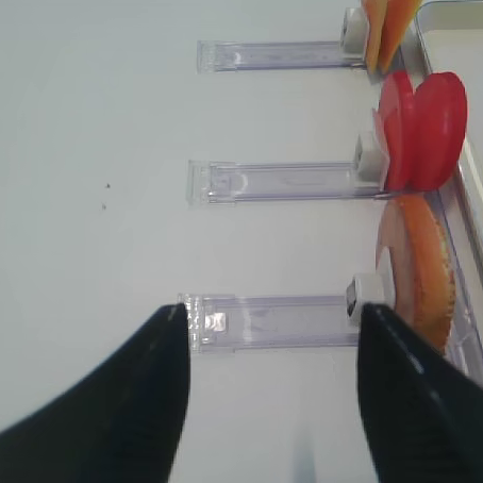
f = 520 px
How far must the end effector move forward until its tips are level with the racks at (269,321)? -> ~0.180 m
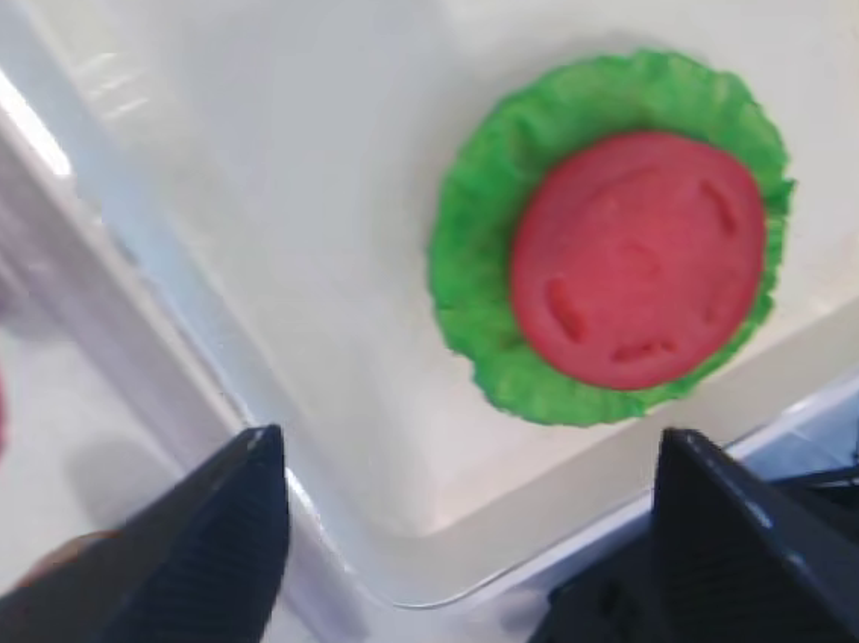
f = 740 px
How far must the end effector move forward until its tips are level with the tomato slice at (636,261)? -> ~0.096 m
